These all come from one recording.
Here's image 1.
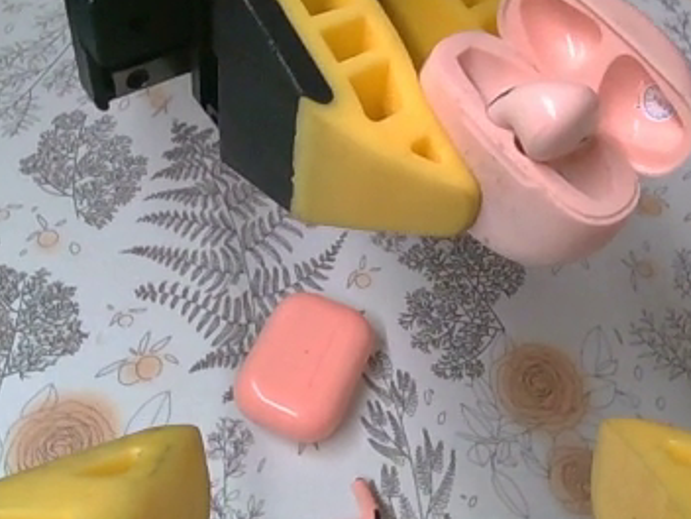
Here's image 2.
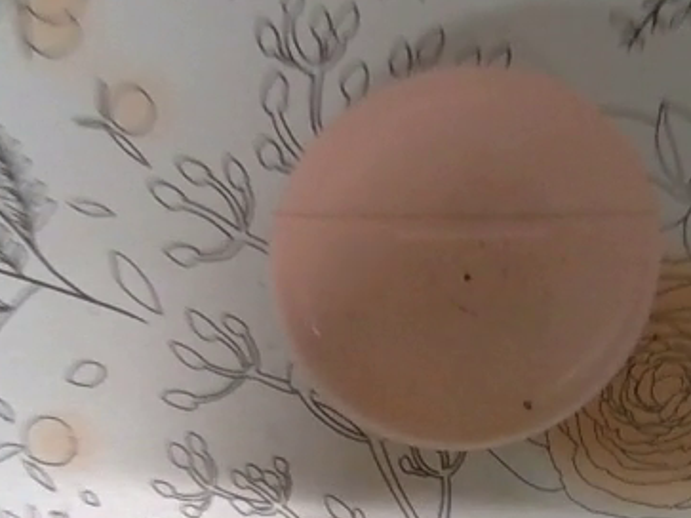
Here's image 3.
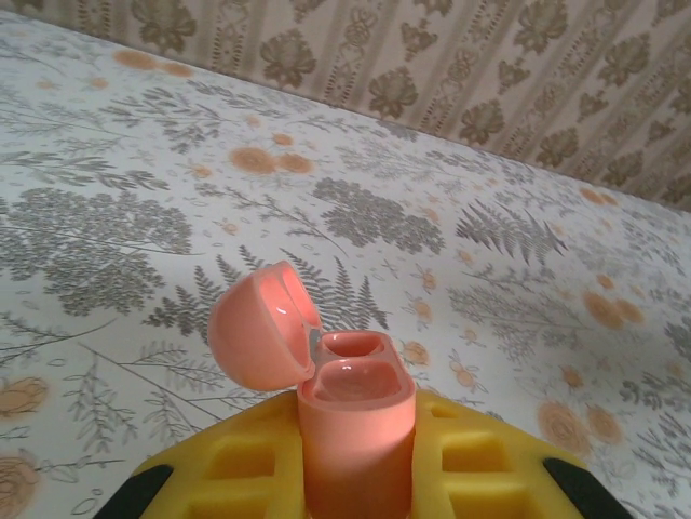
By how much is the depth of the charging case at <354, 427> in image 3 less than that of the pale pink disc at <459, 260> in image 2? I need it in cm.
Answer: 2.4 cm.
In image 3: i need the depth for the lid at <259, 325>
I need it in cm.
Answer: 6.9 cm.
